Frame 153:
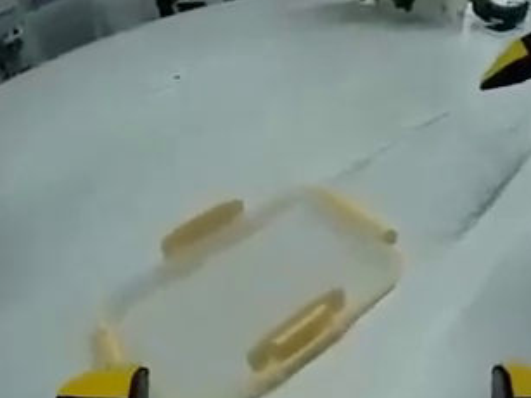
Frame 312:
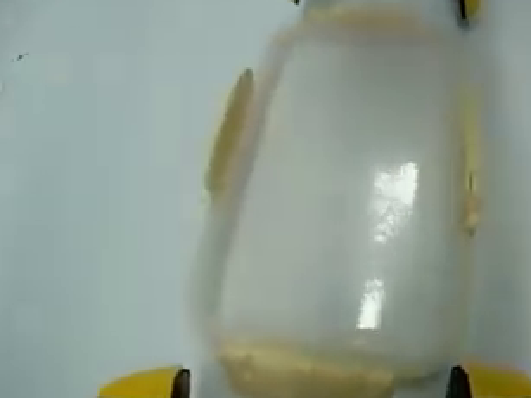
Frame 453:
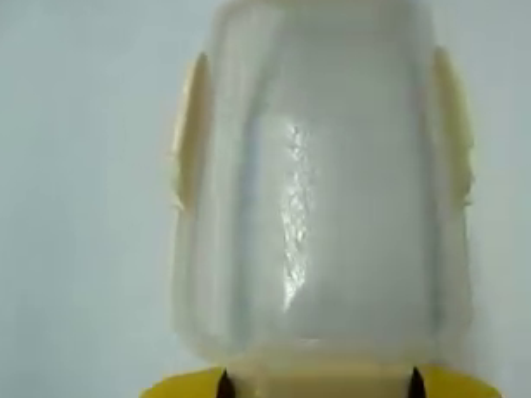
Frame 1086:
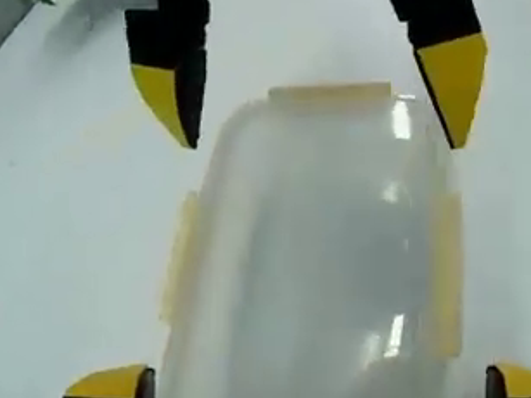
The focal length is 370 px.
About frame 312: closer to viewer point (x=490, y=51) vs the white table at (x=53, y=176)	point (x=490, y=51)
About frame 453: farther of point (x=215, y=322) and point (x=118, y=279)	point (x=118, y=279)
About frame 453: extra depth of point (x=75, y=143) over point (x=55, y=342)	49 mm
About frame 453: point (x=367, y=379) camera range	107 mm
